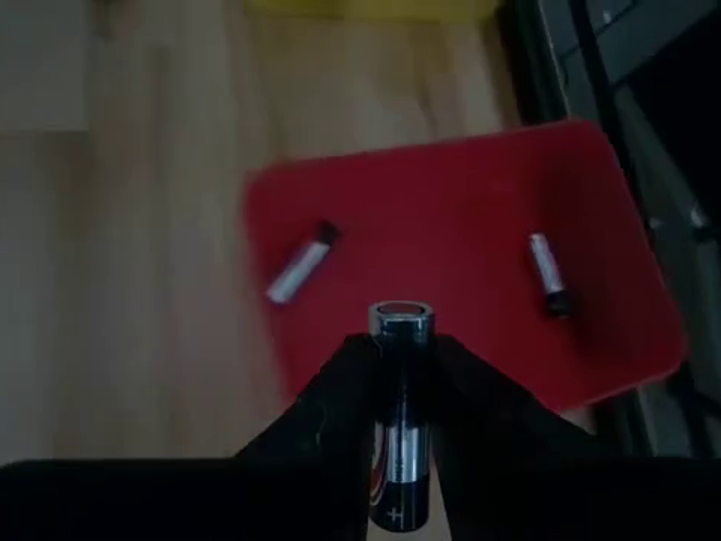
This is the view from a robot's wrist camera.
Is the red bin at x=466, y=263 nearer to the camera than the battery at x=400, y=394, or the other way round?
the battery
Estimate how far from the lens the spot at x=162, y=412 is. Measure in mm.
approx. 214 millimetres
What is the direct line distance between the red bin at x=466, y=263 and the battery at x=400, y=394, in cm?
approx. 19.1 centimetres
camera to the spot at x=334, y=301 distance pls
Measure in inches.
approx. 9.8 inches
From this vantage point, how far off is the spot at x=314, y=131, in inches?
approx. 10.5 inches
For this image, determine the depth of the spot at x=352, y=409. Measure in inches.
approx. 2.7 inches
